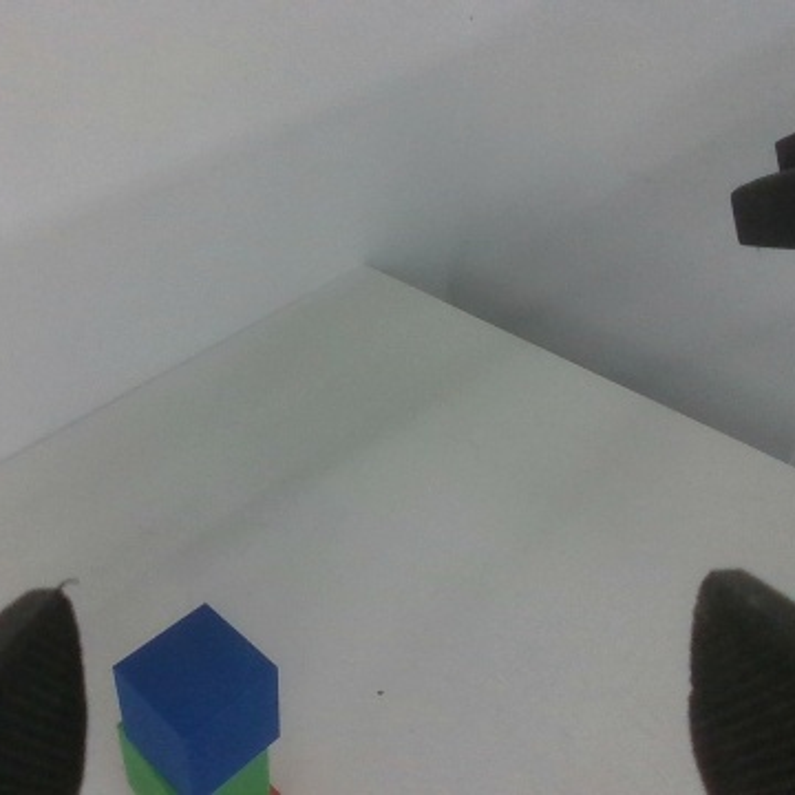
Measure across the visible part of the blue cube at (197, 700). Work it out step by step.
Actual size ≈ 6.9 cm
Endpoints: (142, 752), (255, 647)
Size in pixels = √((255 - 142)² + (752 - 647)²) = 154 px
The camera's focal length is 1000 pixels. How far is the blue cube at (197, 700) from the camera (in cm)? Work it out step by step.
Distance = focal length × actual size / size in pixels = 1000 × 6.9 / 154 = 44.8 cm
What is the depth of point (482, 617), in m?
0.634
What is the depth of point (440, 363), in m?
0.842
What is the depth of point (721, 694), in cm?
10.9
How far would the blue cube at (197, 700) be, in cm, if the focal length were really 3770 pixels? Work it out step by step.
Distance = focal length × actual size / size in pixels = 3770 × 6.9 / 154 = 168.9 cm
